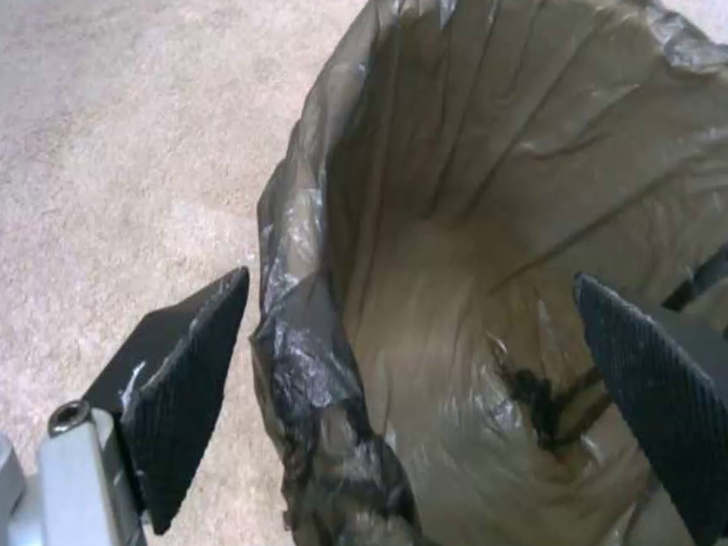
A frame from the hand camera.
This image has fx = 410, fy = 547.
The point at (619, 250) is how far from the floor at (90, 147)? [centimetres] No need to be exact. Just the number.
=> 46
At what distance from the camera does the point at (228, 12) appear? [centimetres] No need to be exact. Just the number.
=> 52
At what distance from the camera does the floor at (90, 147) appear? [centimetres] No need to be exact. Just the number.
=> 40
What's the range from the camera to the point at (12, 98)? [centimetres] No need to be exact. Just the number.
=> 40
Is the distance from the camera to the point at (429, 332) smaller than the distance from the camera to the point at (619, 250)? Return a boolean.
=> false
